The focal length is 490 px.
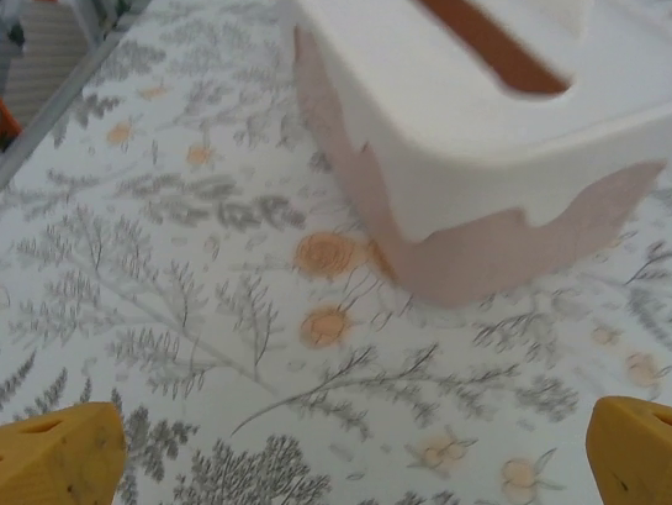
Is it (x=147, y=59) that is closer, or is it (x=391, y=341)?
(x=391, y=341)

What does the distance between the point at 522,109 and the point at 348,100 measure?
0.065 metres

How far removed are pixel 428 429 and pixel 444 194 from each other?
3.56 inches

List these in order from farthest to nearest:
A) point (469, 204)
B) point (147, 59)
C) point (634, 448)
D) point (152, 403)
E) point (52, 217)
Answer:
point (147, 59) → point (52, 217) → point (152, 403) → point (469, 204) → point (634, 448)

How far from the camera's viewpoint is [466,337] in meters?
0.204

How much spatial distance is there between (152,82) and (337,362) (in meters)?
0.245

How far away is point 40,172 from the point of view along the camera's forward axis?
11.10 inches

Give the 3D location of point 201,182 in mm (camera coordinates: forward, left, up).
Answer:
(270, 74, 39)

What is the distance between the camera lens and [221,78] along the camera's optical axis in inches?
13.01

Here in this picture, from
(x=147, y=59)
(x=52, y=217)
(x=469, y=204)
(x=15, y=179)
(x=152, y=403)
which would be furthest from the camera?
(x=147, y=59)

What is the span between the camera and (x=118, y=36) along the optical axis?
40.0 centimetres

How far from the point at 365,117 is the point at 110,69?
0.839 ft

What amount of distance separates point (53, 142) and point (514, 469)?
30.5 centimetres

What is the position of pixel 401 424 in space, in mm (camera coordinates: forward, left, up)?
(184, -25, -65)

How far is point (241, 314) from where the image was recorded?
8.56 inches

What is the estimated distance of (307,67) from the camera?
0.770 feet

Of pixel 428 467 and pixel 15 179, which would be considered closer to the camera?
pixel 428 467

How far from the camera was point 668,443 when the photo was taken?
0.071m

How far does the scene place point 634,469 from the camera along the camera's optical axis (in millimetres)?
80

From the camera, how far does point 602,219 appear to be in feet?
0.640

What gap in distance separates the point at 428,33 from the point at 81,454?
0.186 m

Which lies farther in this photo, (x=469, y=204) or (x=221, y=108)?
(x=221, y=108)

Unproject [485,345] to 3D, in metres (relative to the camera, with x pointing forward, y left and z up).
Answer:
(0.202, -0.062, -0.039)
